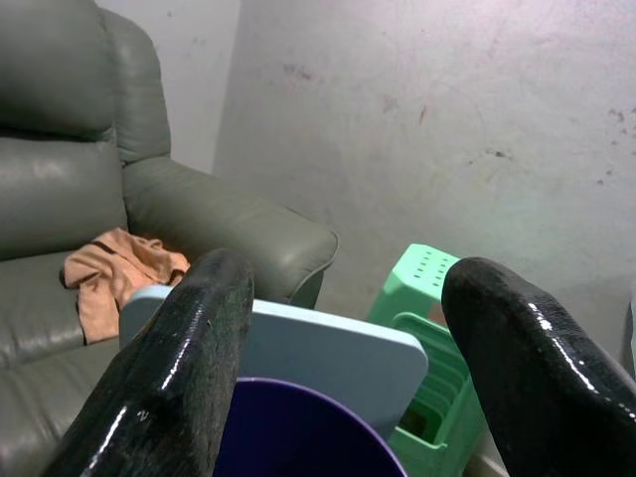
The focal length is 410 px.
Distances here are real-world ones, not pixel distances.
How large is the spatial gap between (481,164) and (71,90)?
36.26 inches

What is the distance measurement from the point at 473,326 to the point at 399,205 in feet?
3.355

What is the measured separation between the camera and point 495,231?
3.141 ft

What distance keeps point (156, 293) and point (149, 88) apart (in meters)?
0.740

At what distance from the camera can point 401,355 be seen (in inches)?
19.34

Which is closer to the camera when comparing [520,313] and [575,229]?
[520,313]

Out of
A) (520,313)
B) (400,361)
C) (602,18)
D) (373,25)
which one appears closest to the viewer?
(520,313)

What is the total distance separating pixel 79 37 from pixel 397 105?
74.4 cm

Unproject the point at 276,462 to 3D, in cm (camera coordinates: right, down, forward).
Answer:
(-5.2, 25.2, 45.2)

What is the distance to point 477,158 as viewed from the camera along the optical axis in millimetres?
958

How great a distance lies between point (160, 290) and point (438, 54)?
863mm

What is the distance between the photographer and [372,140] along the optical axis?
1113mm

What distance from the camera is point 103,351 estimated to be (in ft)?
2.044

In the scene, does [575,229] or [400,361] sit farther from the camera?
[575,229]

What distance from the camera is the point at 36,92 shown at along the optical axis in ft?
2.626

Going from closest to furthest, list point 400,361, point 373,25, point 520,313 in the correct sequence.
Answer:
point 520,313 → point 400,361 → point 373,25

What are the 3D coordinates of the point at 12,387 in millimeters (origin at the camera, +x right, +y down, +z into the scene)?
(-403, 192, 519)

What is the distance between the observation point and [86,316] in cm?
67.8

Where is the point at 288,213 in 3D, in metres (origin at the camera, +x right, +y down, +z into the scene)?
(-0.077, -0.057, 0.910)

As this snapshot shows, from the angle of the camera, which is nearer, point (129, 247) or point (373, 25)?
point (129, 247)

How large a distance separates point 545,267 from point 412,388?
1.884ft

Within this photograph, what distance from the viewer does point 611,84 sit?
2.643 feet

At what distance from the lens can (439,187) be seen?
1.020 meters
